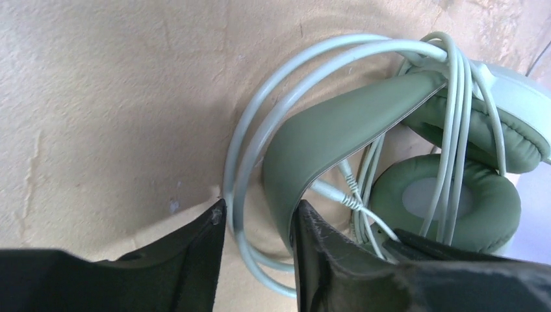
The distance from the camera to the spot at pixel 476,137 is 17.5 cm.
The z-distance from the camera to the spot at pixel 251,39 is 14.0 cm.
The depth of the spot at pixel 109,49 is 10.8 cm.
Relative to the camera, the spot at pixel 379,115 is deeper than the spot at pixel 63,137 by 3.7 cm.
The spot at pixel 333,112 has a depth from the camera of 15.3 cm.
